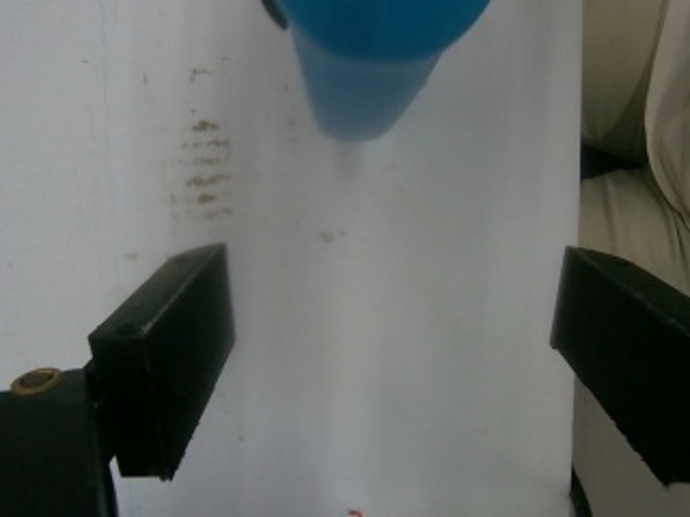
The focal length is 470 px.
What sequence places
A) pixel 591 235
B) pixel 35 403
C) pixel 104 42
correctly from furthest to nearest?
1. pixel 591 235
2. pixel 104 42
3. pixel 35 403

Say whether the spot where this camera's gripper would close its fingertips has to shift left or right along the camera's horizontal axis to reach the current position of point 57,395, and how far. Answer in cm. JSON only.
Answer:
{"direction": "left", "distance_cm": 5.0}

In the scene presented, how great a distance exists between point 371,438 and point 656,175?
339 mm

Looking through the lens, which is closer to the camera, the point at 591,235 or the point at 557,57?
the point at 557,57

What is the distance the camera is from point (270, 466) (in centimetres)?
31.0

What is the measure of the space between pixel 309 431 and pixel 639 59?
1.363 ft

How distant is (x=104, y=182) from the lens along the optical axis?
297mm

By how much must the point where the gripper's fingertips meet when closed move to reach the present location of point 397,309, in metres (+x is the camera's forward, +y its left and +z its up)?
(0.189, -0.024, -0.025)

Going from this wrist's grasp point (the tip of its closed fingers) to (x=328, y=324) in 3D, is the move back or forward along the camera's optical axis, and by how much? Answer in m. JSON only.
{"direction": "forward", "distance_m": 0.190}

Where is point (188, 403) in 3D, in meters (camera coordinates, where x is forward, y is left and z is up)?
(0.082, 0.027, -0.026)

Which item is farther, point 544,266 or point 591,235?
point 591,235

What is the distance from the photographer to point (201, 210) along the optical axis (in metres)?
0.298

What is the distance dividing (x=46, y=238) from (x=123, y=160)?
2.80 inches

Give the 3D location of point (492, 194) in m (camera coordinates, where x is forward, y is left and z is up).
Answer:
(0.298, -0.094, 0.041)

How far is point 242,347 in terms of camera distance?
0.304 m

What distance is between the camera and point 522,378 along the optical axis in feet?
1.005

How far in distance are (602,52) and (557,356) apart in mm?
285

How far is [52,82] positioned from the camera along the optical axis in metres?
0.292

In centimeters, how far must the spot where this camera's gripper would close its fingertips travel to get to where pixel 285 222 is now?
19.4

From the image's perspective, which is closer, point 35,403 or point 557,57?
point 35,403

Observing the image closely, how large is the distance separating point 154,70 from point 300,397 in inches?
8.98

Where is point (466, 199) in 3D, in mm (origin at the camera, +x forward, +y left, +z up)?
(298, -78, 38)

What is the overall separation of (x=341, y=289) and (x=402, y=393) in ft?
0.260

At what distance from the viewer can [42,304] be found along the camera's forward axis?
0.302 meters

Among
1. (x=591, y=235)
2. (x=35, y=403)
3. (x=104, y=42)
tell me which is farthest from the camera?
(x=591, y=235)

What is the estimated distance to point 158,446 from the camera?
0.073m

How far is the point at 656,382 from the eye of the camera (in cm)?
7.4
